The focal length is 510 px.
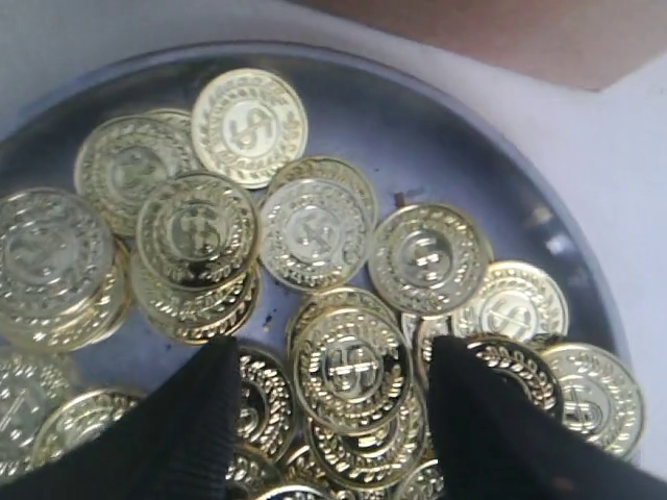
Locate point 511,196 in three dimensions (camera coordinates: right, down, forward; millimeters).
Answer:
(53, -10, 153)

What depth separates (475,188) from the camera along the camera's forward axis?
0.155 metres

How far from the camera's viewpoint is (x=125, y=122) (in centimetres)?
14.8

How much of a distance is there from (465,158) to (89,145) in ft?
0.358

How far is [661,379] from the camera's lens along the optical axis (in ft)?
0.520

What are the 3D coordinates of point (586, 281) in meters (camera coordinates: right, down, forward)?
(0.072, 0.015, 0.148)

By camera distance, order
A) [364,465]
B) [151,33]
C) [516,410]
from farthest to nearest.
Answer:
[151,33], [364,465], [516,410]

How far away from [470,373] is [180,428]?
5.1cm

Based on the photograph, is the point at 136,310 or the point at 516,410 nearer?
the point at 516,410

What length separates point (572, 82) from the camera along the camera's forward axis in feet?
0.562

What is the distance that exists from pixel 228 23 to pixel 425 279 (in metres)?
0.102

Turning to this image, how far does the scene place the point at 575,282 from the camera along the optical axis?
5.83 inches

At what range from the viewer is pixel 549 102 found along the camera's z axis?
17.3cm

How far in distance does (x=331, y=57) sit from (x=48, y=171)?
8.6 centimetres

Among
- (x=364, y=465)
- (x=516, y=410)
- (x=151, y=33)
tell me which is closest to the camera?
(x=516, y=410)

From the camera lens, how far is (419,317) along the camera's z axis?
0.149 metres

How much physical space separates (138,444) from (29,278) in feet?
0.284

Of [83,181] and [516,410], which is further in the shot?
[83,181]

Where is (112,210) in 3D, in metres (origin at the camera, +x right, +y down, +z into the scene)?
(-0.062, -0.005, 0.146)

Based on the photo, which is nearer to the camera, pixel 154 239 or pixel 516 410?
pixel 516 410

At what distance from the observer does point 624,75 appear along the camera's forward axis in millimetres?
160

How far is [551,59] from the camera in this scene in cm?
16.0

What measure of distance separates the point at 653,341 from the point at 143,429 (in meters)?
0.153
